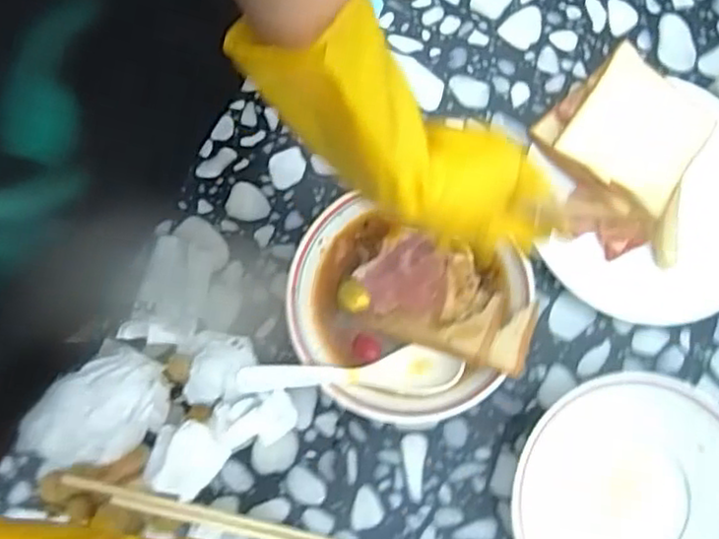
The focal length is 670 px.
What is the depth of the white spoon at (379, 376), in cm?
51.2
